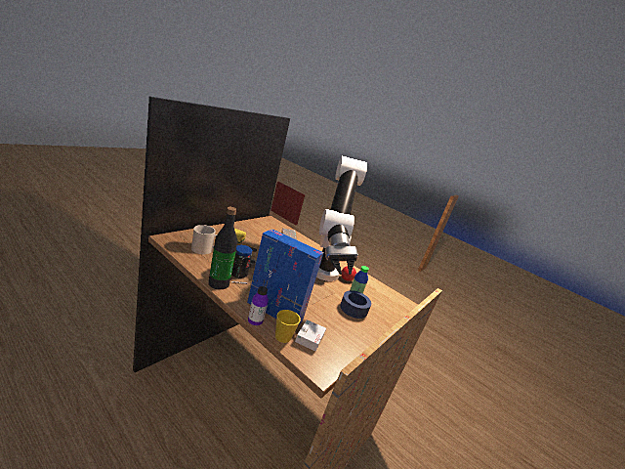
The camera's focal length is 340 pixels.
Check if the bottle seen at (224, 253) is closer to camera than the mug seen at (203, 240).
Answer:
Yes.
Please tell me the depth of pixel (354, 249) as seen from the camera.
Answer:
1.18m.
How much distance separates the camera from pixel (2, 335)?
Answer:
1.73m.
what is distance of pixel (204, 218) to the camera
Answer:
1.62m.
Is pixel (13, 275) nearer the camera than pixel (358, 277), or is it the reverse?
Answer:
Pixel (358, 277).
